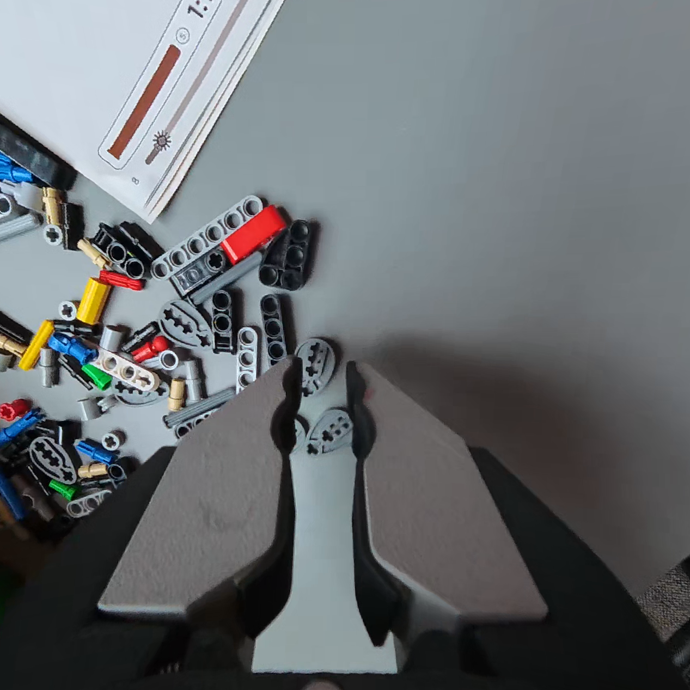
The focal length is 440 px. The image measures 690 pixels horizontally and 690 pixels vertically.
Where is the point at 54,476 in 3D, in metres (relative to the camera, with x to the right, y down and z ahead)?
(-0.121, 0.056, 0.171)

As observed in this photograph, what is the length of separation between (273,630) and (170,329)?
13.9 centimetres

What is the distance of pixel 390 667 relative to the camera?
178 millimetres

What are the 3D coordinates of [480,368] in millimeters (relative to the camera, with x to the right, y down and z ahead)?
(48, 10, 162)

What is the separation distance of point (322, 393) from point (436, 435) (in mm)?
75

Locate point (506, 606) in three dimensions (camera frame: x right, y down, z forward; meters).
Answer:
(0.024, 0.039, 0.061)

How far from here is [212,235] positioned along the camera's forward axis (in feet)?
0.530

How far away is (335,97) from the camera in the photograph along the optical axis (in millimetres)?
155

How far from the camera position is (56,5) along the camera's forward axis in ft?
0.511

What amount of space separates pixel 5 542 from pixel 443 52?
0.257 m

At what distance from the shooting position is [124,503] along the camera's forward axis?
76 mm

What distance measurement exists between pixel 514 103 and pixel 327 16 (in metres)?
0.064

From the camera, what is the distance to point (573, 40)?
0.491ft

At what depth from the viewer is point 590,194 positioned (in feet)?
0.505

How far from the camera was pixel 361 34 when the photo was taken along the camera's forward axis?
0.153 m

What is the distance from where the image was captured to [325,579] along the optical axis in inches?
6.88

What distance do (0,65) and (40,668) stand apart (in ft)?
0.623

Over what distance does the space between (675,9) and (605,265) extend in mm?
71
